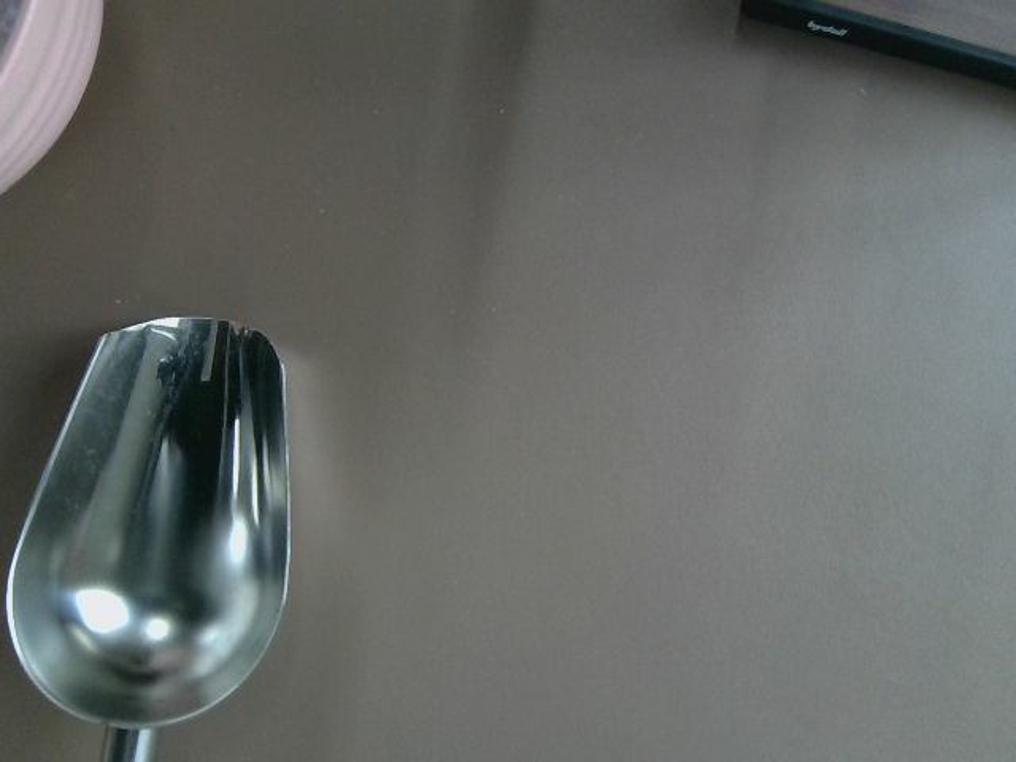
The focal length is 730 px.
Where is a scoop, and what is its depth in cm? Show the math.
Position in the image: (150, 540)
Edge pixels: (95, 721), (244, 328)
Size in the image = sqrt((244 - 95)^2 + (721 - 328)^2) = 420 px
True size ≈ 14.7 cm
Distance = focal length * true size / size in the image = 730 * 14.7 / 420 = 25.6 cm
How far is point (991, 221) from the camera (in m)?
0.30
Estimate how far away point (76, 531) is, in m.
0.26
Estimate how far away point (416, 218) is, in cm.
29.6
